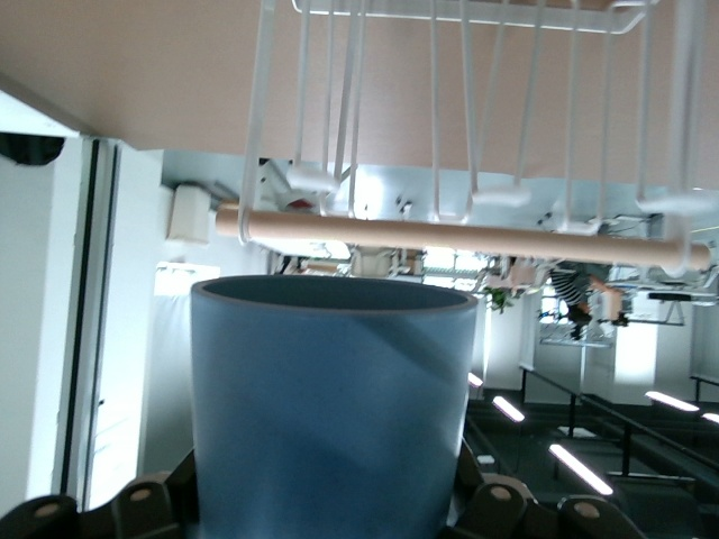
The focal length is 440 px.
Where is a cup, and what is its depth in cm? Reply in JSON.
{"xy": [329, 404], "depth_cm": 9.4}
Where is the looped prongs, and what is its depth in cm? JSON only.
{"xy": [320, 177], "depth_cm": 27.4}
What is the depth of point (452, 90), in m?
0.420
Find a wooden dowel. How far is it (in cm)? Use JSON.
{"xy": [460, 238], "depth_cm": 21.5}
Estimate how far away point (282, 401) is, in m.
0.094
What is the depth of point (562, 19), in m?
0.288
